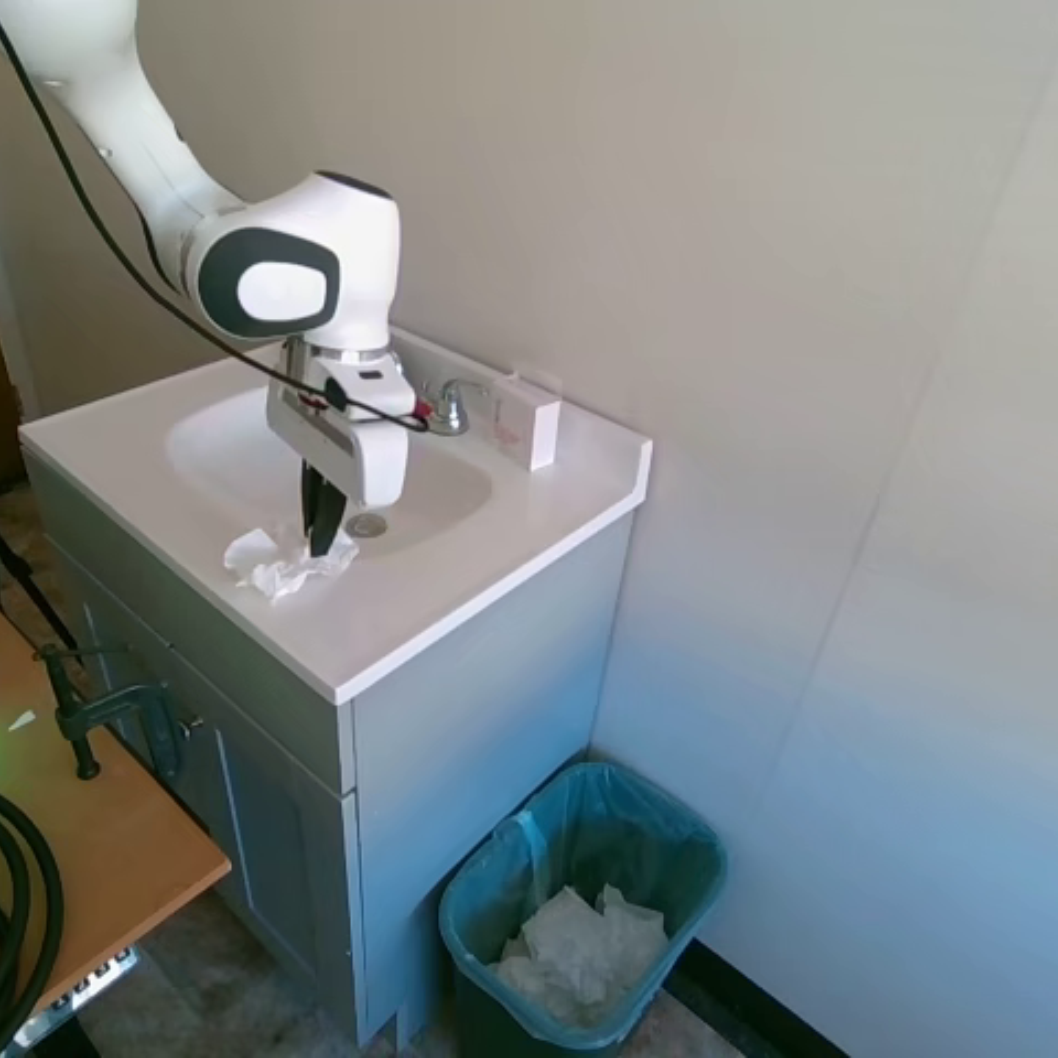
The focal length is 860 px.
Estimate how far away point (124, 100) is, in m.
0.639
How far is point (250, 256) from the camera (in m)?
0.630
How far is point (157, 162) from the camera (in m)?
0.680
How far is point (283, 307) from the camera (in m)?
0.658
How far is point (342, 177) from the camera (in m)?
0.674
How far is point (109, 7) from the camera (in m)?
0.524
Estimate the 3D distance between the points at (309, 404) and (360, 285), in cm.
11.9
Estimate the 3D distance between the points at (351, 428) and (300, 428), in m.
0.109
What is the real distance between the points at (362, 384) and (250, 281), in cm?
12.3
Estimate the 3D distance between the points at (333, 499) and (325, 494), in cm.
0.9
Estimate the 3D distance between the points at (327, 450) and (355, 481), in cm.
5.4
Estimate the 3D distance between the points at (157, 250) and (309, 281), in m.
0.155
